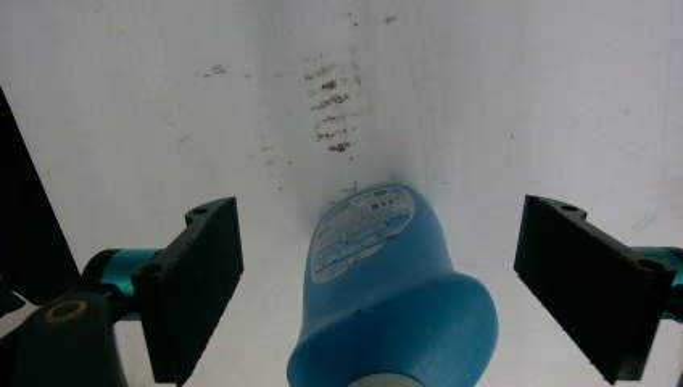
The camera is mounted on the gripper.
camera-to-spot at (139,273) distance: 65 mm.
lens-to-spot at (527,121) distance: 258 mm.
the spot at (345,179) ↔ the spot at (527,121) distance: 142 mm.
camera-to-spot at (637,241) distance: 280 mm.
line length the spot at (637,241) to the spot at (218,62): 354 mm.
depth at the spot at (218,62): 251 mm.
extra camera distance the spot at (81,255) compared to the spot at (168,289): 227 mm.
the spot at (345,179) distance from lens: 272 mm.
